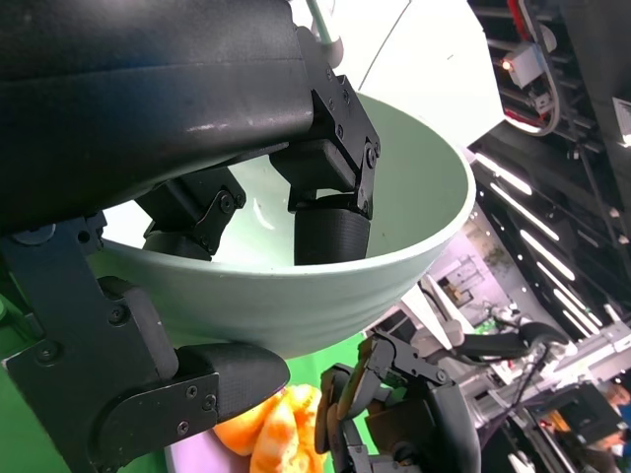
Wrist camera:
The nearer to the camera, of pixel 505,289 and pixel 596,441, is pixel 596,441.
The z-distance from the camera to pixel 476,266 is five hundred sixty-one centimetres.
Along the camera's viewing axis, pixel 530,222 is five hundred thirty-four centimetres out.
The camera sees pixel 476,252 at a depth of five hundred sixty-three centimetres.
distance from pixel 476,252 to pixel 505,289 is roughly sixty-five centimetres
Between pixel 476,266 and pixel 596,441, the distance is two hundred eighty-five centimetres.
